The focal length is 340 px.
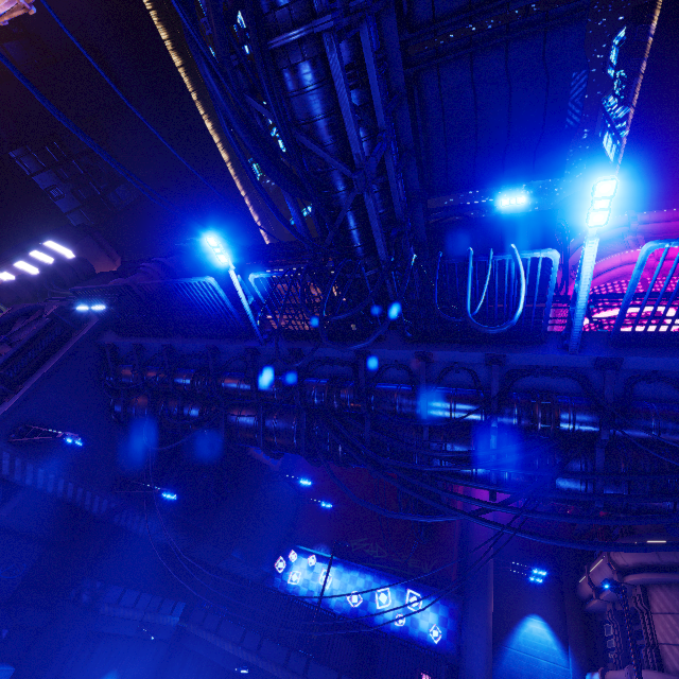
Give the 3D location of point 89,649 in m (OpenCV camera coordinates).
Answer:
(-9.80, 12.18, 13.32)

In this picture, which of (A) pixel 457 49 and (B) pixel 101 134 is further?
(B) pixel 101 134

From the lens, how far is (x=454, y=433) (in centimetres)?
845

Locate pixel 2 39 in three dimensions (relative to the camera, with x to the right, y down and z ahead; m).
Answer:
(-59.10, -52.58, 59.56)

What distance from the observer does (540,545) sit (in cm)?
2553

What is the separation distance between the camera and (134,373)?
11891 mm

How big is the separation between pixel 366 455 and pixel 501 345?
4.37m

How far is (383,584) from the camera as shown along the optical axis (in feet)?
70.0

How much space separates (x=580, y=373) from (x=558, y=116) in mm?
7372

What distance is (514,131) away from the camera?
9992 millimetres

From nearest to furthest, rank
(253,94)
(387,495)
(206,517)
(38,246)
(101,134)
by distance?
(253,94) < (206,517) < (387,495) < (38,246) < (101,134)

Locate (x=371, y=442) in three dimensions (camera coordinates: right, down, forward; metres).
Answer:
(0.86, 2.75, 9.04)

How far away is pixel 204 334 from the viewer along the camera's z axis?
10.8 meters

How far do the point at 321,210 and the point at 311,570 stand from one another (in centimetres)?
2429

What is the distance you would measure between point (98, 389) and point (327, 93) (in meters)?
13.1

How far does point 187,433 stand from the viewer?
1211 centimetres

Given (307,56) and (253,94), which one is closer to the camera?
(307,56)

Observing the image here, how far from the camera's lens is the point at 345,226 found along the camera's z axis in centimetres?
834

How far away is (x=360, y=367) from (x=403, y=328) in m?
1.48

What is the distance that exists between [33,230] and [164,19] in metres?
55.6

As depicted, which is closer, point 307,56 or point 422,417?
point 307,56

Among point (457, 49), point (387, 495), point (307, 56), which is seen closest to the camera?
point (307, 56)

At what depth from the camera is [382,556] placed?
75.5 ft
